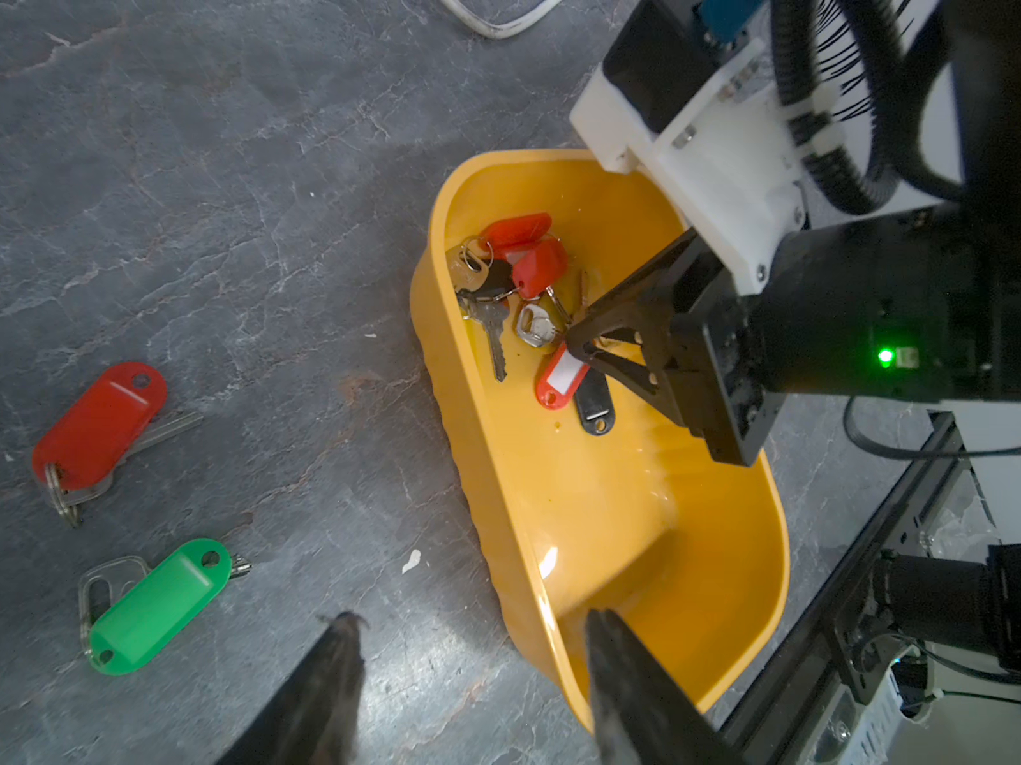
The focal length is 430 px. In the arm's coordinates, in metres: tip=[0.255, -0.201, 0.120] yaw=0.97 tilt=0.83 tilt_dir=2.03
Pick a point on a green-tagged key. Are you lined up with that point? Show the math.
Green-tagged key: at (144, 619)
Going straight down, the gripper lands at: (356, 561)
Gap right in the image ≈ -0.076 m
Gap up in the image ≈ -0.013 m
Image right, in the arm's axes = (cos(yaw), sin(yaw)) = (cos(0.97), sin(0.97)) = (0.565, 0.825)
Image up, in the arm's axes = (-sin(yaw), cos(yaw)) = (-0.825, 0.565)
Move = gap right * image right + gap up * image up = -0.076 * (0.565, 0.825) + (-0.013) * (-0.825, 0.565) = (-0.032, -0.070) m
New position = tip + move = (0.255, -0.201) + (-0.032, -0.070) = (0.223, -0.271) m
Distance to move = sqrt((-0.032)^2 + (-0.070)^2) = 0.077 m
Lined up (within 0.02 m)? 0.077 >= 0.02, so no
